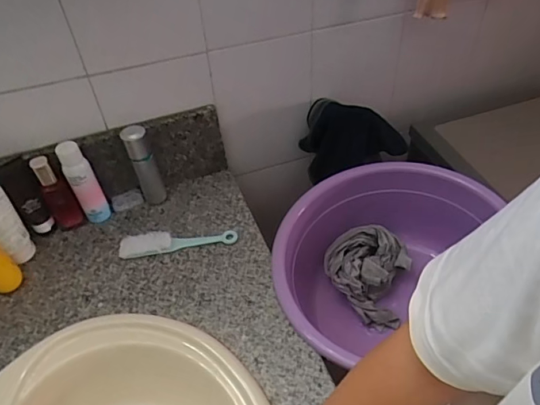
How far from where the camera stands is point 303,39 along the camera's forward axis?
843 mm

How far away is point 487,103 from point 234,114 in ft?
2.218

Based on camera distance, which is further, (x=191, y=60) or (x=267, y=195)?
(x=267, y=195)

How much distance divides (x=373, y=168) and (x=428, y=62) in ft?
1.047

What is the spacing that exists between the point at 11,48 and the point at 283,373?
63.0 centimetres

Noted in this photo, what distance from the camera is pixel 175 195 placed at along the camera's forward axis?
3.034ft

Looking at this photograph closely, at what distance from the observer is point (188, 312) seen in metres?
0.737

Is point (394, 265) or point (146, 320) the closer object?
point (146, 320)

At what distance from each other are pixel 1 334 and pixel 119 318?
0.190 m

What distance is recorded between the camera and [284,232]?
0.795 metres

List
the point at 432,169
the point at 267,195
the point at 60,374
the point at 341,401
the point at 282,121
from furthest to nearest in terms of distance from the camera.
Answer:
1. the point at 267,195
2. the point at 282,121
3. the point at 432,169
4. the point at 60,374
5. the point at 341,401

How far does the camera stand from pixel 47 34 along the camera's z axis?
0.707m

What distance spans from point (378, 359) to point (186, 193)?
1.983 ft

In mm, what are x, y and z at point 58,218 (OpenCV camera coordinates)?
(-391, 30, 866)

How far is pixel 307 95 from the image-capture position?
0.957m

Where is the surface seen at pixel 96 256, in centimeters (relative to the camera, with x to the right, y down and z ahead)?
(-31.0, 9.7, 83.4)

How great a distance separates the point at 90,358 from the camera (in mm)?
692

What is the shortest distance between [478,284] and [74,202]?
0.740 metres

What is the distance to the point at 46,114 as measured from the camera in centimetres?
79.2

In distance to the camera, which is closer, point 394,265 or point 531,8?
point 394,265

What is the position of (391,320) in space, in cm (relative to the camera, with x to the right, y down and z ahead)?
(22.6, 21.9, 83.1)

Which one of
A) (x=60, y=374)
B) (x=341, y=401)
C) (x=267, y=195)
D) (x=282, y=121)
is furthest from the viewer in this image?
(x=267, y=195)

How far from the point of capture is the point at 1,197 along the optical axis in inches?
30.62
